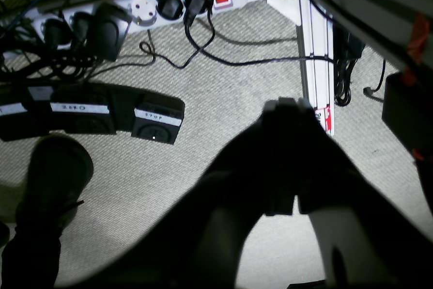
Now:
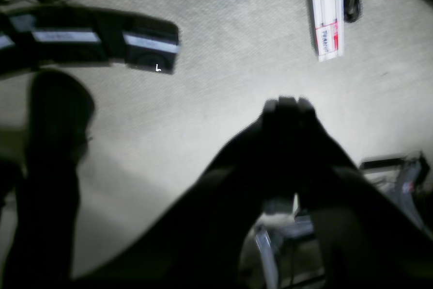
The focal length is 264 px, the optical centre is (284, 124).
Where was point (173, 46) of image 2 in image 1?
[177, 120]
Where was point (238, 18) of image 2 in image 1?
[239, 98]
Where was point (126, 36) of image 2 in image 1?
[135, 109]
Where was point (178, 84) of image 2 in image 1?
[176, 152]
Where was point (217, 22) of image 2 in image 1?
[220, 100]
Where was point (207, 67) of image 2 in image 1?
[206, 138]
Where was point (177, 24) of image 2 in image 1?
[183, 100]
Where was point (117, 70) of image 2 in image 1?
[120, 137]
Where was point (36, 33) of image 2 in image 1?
[51, 103]
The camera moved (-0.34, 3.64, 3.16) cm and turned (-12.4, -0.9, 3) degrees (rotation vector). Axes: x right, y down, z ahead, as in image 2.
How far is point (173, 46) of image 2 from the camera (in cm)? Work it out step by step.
Same point in image 1: (177, 120)
Lens distortion: small
Without the rotation = (177, 120) rotated by (12.4, 0.9, -3) degrees = (178, 68)
Parallax in y = 68 - 46 = 22 px
Pixels from centre = 68 - 124 = -56 px
Depth = (focal length * move down - pixels from centre * move ahead) / parallax = (264 * 3.64 - (-56) * 3.16) / 22 = (960.96 - (-176.96)) / 22 = 1137.92 / 22 = 51.7 cm
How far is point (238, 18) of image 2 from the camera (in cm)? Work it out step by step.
Same point in image 1: (239, 98)
Lens distortion: small
Without the rotation = (239, 98) rotated by (12.4, 0.9, -3) degrees = (238, 41)
Parallax in y = 41 - 18 = 23 px
Pixels from centre = 41 - 124 = -83 px
Depth = (focal length * move down - pixels from centre * move ahead) / parallax = (264 * 3.64 - (-83) * 3.16) / 23 = (960.96 - (-262.28)) / 23 = 1223.24 / 23 = 53.2 cm
